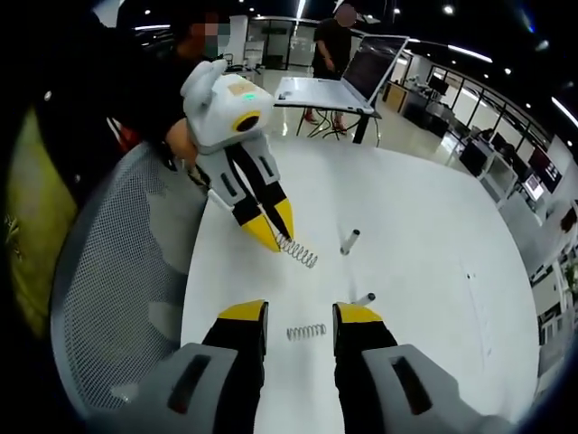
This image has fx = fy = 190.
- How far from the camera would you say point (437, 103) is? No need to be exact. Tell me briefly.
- Its depth is about 297 cm.
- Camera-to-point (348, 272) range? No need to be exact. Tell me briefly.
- I'd estimate 29 cm.
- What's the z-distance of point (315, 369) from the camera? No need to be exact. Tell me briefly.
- The camera is 20 cm from point (315, 369).
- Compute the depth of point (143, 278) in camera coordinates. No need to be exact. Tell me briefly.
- About 20 cm.
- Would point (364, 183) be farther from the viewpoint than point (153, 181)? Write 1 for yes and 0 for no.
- 1
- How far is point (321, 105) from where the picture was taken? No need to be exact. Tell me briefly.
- Somewhere near 41 cm.
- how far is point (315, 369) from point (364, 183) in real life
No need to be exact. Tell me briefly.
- roughly 41 cm
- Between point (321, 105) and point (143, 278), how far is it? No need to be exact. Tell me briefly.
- Just about 52 cm.
